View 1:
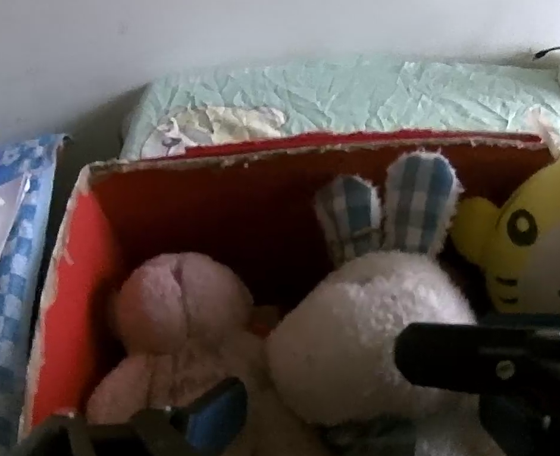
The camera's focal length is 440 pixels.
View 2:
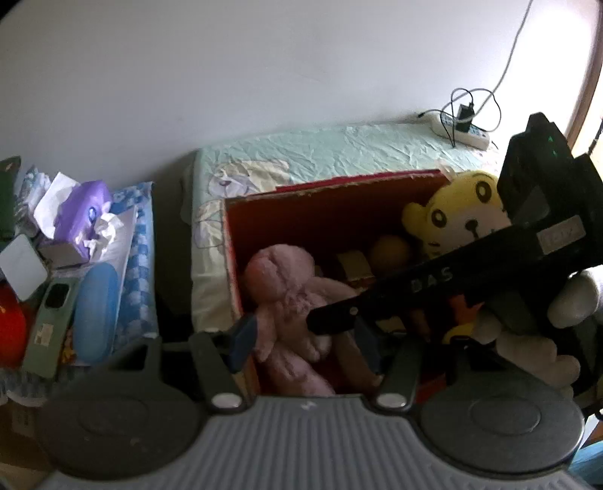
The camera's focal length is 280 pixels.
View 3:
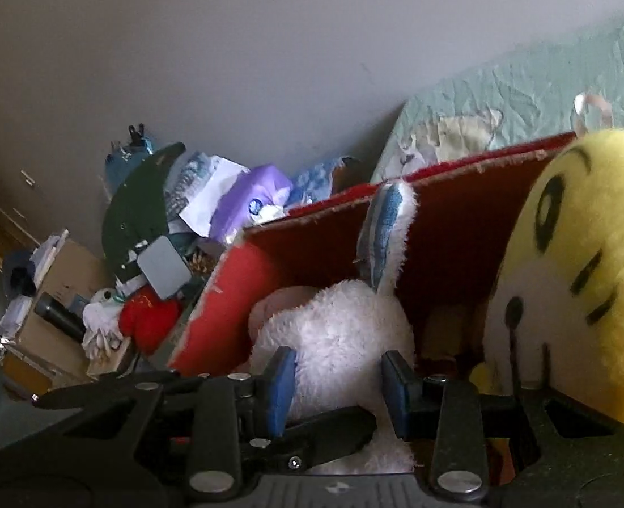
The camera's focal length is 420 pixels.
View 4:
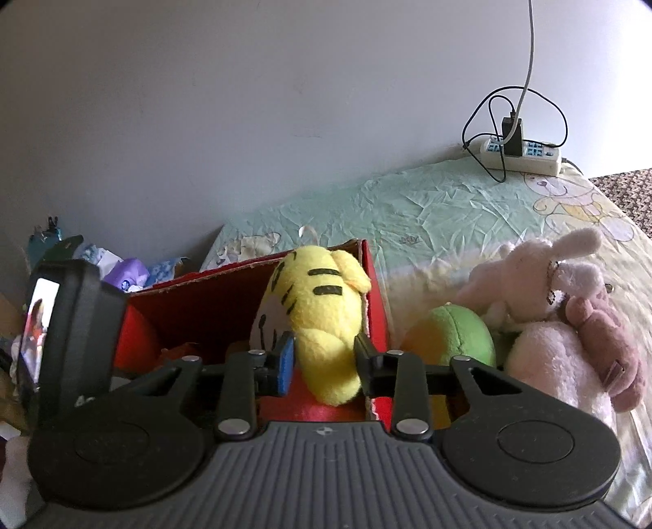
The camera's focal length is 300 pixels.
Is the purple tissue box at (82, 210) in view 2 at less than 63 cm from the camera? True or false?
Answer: true
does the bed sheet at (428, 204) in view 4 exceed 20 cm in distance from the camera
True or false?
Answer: true
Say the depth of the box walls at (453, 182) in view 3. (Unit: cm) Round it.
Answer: Depth: 18 cm.
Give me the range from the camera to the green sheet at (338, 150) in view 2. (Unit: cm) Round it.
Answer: It's 54 cm away.
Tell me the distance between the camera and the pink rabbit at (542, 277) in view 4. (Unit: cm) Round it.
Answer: Looks like 21 cm.
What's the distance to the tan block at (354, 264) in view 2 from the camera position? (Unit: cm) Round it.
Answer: I'd estimate 30 cm.
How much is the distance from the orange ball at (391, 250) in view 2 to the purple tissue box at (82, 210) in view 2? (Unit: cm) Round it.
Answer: They're about 46 cm apart.
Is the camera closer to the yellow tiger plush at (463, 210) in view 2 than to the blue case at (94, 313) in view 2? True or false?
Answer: true
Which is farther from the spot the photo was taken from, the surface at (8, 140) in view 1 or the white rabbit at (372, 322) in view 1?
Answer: The surface at (8, 140) in view 1 lies farther out.
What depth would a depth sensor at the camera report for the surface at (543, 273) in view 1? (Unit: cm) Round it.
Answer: I'd say 16 cm.
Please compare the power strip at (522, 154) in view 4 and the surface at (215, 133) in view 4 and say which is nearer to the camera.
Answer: Should be the power strip at (522, 154) in view 4.
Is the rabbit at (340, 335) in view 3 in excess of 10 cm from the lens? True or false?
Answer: true
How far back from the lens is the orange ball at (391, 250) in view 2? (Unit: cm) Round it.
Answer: Around 30 cm.
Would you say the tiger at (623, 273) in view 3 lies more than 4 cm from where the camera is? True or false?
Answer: true
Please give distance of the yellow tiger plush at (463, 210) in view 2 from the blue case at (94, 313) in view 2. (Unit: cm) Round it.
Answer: My estimate is 42 cm.
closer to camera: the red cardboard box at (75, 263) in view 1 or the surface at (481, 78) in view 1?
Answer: The closer one is the red cardboard box at (75, 263) in view 1.
